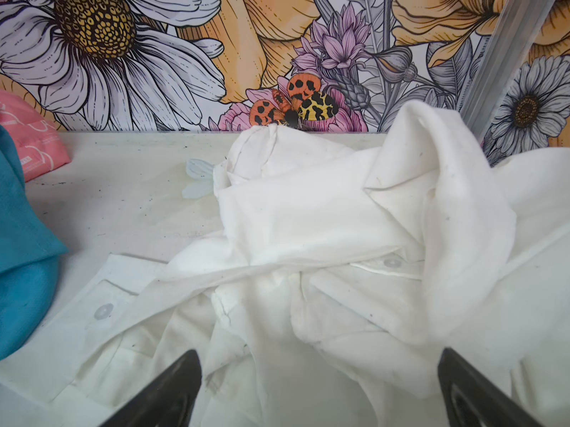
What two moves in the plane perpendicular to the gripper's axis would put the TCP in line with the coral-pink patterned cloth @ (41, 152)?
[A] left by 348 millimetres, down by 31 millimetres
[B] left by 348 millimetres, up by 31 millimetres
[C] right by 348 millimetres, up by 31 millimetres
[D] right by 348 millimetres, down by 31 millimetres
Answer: [B] left by 348 millimetres, up by 31 millimetres
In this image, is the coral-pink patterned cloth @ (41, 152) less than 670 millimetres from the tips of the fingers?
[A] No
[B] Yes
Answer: [B] Yes
